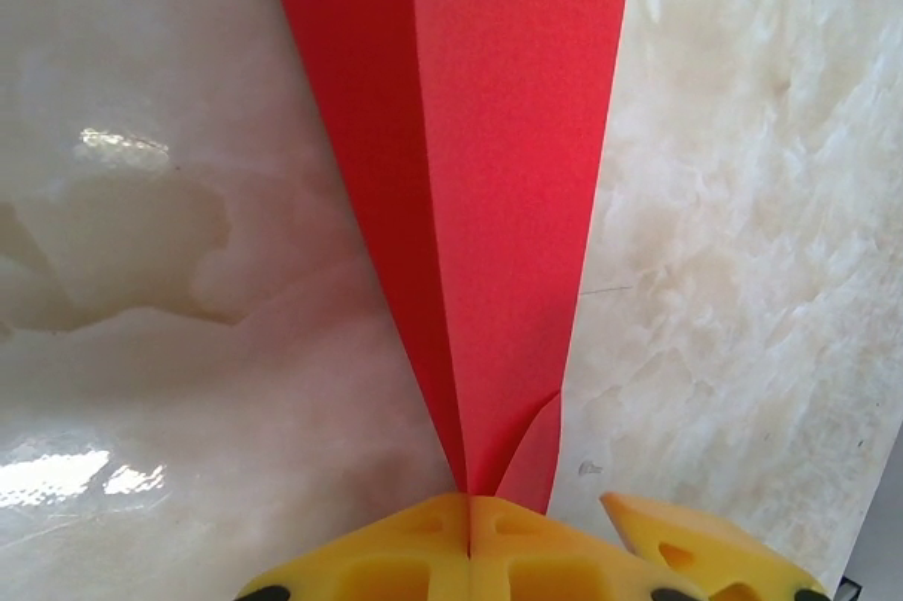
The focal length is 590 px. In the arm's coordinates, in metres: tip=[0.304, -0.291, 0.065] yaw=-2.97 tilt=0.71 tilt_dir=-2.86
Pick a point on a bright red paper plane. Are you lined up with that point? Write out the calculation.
Bright red paper plane: pixel (476, 173)
Spot straight below the gripper: (322, 400)
Gap right in the picture ≈ 0.033 m
Gap up in the picture ≈ 0.048 m
Picture right, in the arm's axes = (cos(yaw), sin(yaw)) = (cos(-2.97), sin(-2.97)) = (-0.985, -0.171)
Picture up, in the arm's axes = (-sin(yaw), cos(yaw)) = (0.171, -0.985)
Move = gap right × picture right + gap up × picture up = 0.033 × (-0.985, -0.171) + 0.048 × (0.171, -0.985) = (-0.024, -0.053) m
New position = tip + move = (0.304, -0.291) + (-0.024, -0.053) = (0.280, -0.344) m
Distance to move = √((-0.024)² + (-0.053)²) = 0.058 m
Lined up (within 0.02 m)? 0.058 ≥ 0.02, so no
